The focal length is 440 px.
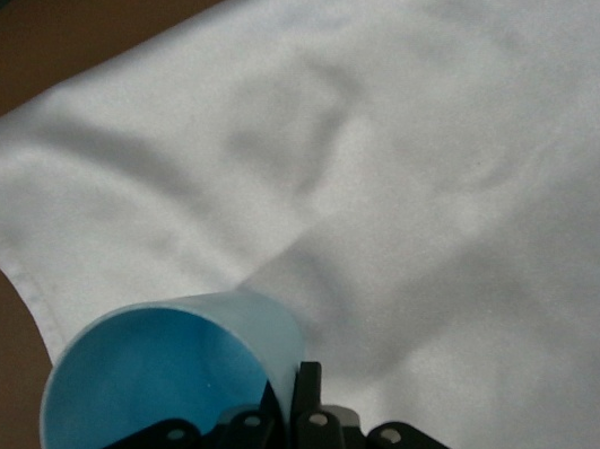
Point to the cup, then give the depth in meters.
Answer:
(163, 383), 0.183 meters

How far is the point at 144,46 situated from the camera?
243 mm

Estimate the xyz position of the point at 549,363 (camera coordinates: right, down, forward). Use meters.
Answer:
(0.119, 0.067, 0.200)

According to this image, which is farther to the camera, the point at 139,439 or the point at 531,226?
the point at 531,226

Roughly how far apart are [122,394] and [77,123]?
147 millimetres

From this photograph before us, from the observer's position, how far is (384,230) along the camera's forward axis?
21.7cm

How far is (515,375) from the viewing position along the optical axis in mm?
202

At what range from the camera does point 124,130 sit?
237mm

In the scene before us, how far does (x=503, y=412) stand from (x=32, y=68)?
0.311 metres

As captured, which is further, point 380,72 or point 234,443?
point 380,72

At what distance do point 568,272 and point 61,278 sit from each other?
26.1 cm

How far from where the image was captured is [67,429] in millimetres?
142

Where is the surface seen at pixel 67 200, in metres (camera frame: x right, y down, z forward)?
(-0.123, -0.013, 0.238)

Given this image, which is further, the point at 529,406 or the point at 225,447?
the point at 529,406

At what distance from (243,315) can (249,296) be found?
0.054 meters

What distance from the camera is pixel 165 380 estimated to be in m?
0.184

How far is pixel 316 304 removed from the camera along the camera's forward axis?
220 millimetres

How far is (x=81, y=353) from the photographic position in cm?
14.8
